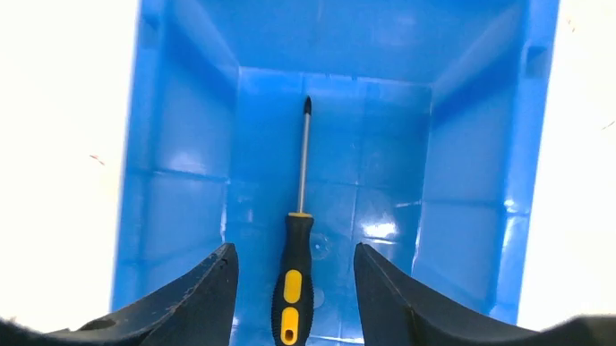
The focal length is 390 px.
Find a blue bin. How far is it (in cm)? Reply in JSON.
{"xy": [417, 63], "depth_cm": 21.1}
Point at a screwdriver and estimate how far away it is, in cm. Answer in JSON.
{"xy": [293, 291], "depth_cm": 22.6}
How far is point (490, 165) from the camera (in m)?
0.154
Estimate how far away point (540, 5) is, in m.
0.134
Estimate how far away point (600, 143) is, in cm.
23.9
